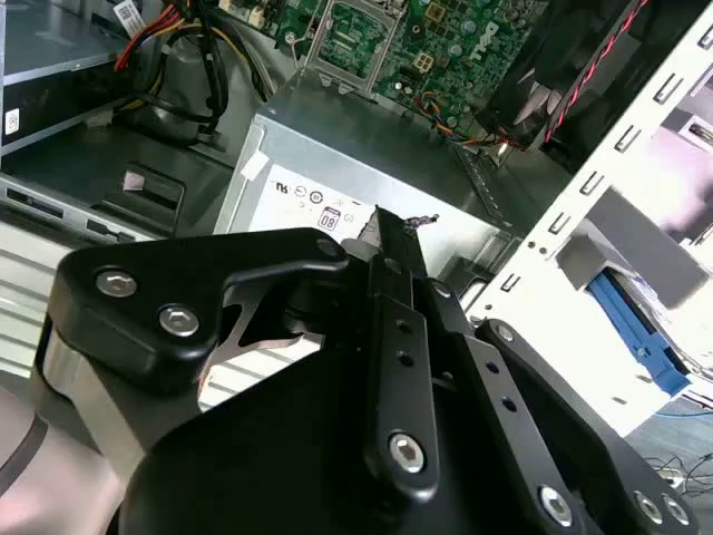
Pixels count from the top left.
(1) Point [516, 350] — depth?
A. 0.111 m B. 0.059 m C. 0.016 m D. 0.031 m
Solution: A
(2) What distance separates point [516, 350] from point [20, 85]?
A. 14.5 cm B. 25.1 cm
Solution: B
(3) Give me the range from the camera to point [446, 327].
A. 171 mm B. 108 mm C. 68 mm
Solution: B
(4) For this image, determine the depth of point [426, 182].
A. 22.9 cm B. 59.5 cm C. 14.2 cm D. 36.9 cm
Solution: A
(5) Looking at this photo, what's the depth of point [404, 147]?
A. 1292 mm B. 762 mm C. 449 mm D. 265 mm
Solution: D
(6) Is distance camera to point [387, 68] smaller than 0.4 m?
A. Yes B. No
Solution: A
